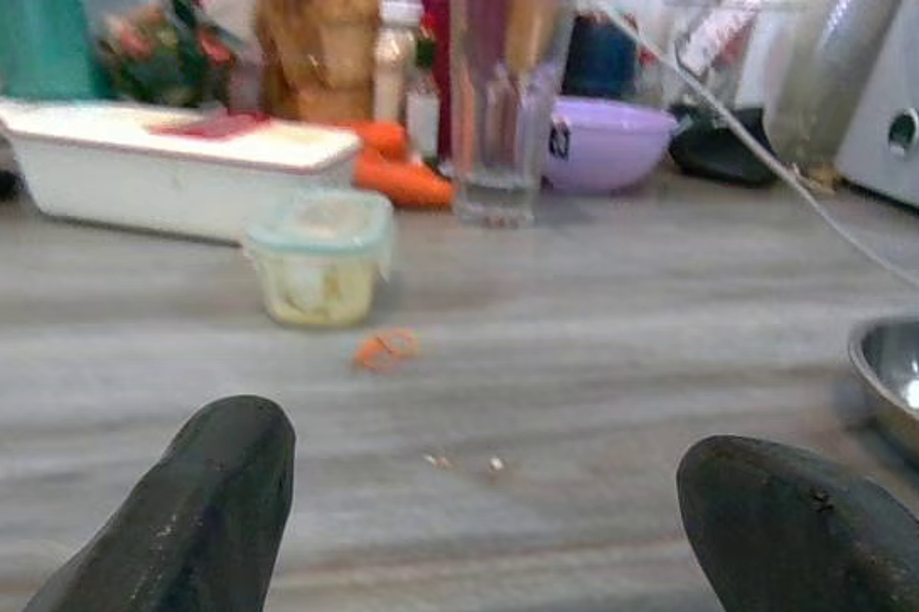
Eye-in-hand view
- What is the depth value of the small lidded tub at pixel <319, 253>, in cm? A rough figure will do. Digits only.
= 31
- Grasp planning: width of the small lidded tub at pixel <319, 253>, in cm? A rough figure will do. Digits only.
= 7
